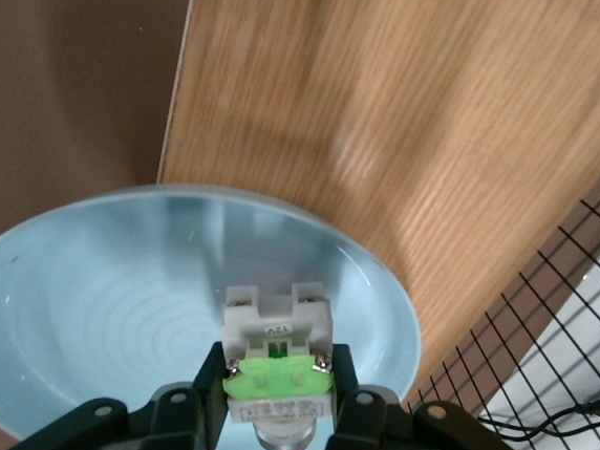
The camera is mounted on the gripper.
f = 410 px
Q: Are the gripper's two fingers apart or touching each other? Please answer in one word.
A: Apart
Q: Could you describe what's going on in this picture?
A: Black gripper fingers reach in from the bottom edge, with a white and bright green device between them. Behind it is a round, shiny light blue dish beside a wood-grained surface. A black wire grid and a dark cable are visible at the lower right.
Q: Determine the distance from the plate at x=103, y=307 to the spot at x=278, y=375.
A: ~0.083 m
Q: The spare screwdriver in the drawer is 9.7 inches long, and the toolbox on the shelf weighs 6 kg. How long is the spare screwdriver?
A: The spare screwdriver is 9.7 inches long.
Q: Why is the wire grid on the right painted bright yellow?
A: It isn't yellow; it's black.
